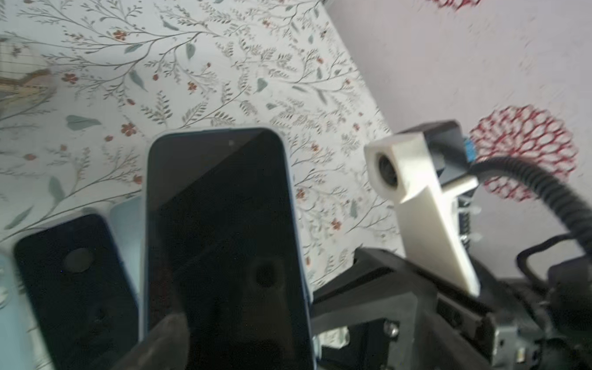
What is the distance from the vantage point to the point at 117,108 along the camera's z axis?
1.153 feet

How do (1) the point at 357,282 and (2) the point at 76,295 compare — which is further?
(2) the point at 76,295

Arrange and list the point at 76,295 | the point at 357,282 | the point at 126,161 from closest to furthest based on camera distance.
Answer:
1. the point at 357,282
2. the point at 76,295
3. the point at 126,161

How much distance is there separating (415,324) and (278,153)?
103 millimetres

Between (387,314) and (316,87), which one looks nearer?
(387,314)

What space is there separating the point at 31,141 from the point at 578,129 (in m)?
0.751

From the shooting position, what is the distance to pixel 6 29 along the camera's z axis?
0.318m

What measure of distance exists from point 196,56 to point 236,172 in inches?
13.73

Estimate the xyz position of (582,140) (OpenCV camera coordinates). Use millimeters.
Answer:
(476, -70, 469)

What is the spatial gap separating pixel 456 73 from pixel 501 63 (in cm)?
7.9

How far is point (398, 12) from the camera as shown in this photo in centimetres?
61.4

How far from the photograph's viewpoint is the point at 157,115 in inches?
14.68

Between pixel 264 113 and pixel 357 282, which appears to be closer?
pixel 357 282

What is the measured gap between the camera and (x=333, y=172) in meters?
0.496

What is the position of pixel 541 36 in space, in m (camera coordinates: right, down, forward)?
(0.410, -0.233, 0.461)

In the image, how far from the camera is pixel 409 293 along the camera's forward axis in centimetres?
14.2

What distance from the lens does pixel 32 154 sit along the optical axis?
0.298 metres

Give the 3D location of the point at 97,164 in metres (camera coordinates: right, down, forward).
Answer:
(-0.212, -0.022, 0.323)

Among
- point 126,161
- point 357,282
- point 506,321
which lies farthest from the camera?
point 126,161

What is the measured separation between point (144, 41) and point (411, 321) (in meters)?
0.439

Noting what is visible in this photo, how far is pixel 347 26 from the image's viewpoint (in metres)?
0.716

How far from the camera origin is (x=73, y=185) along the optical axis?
12.09 inches

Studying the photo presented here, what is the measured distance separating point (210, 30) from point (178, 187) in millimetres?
397
